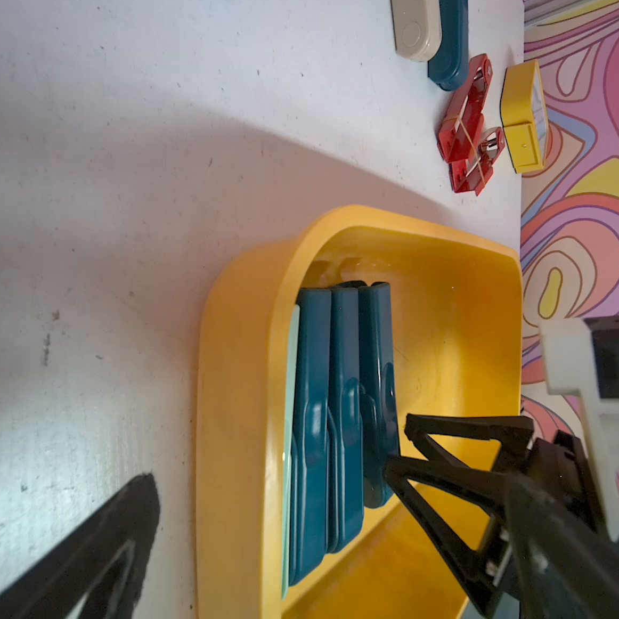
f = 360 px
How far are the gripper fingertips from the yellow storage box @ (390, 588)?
8.5 inches
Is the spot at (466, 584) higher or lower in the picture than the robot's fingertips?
lower
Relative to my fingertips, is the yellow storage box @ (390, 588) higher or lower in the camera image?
lower
